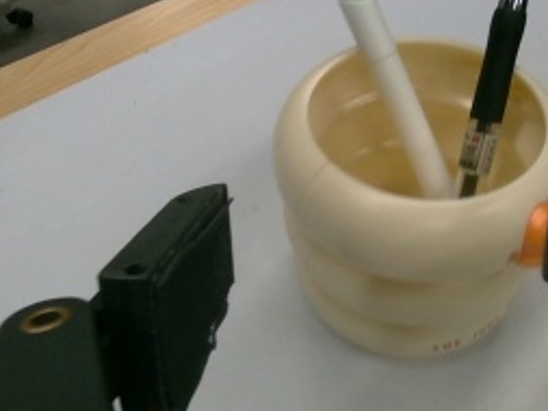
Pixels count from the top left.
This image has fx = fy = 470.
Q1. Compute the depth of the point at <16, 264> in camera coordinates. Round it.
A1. Around 0.26 metres.

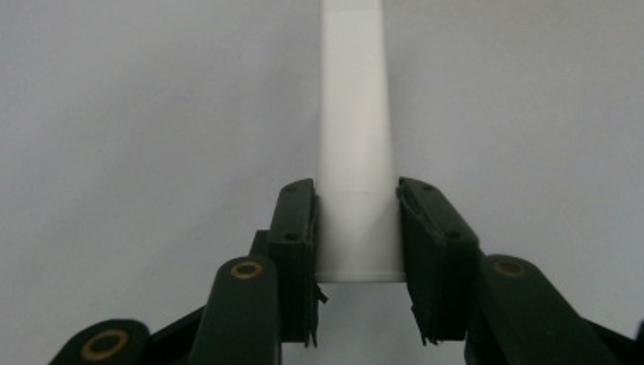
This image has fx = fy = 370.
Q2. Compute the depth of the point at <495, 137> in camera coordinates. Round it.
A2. Around 0.15 metres.

